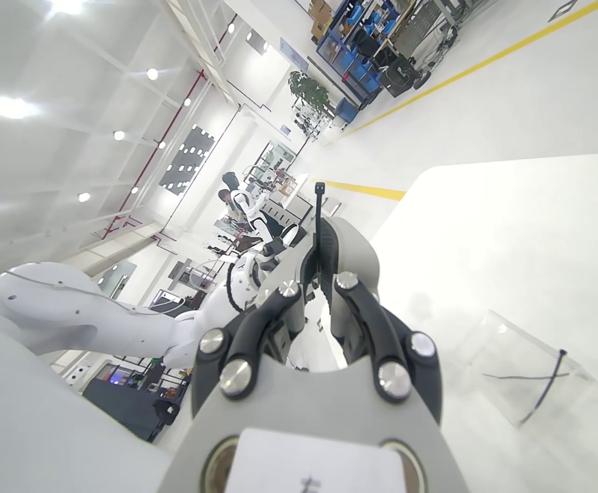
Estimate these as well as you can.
Distance from point (298,46) to point (560,359) in meters? Leave out the unit.
Answer: 5.564
Tell me: point (556,378) or point (402,54), which is nearer the camera?
Answer: point (556,378)
How much distance separates the camera from point (298,46) in meters? Leave out the unit.
Answer: 4.190
Estimate the distance that separates point (556,273) and point (556,378). (Unit: meters) Leave out the unit.
Answer: 0.132
Along the viewing direction, how far away is point (560,359) in meters? Leave out the unit.
Answer: 0.226
Which would the camera see as farther away: point (125,343) or point (556,273)?
Answer: point (125,343)
